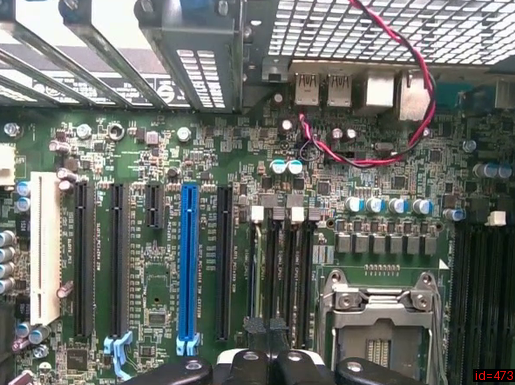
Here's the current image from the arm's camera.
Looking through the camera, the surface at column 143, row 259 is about 20.2 cm away.
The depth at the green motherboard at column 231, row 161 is 20.4 cm.
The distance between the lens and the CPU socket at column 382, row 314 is 20.1 cm.
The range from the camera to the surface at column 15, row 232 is 19.6 cm.
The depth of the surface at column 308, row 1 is 11.6 cm.
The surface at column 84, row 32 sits 9.7 cm from the camera.
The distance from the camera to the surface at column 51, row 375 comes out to 20.0 cm.
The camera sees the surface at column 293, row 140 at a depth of 20.5 cm.
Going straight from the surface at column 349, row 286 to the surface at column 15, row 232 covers 20.1 cm.
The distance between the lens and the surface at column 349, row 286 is 20.8 cm.
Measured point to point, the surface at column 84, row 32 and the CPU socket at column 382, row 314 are 20.0 cm apart.
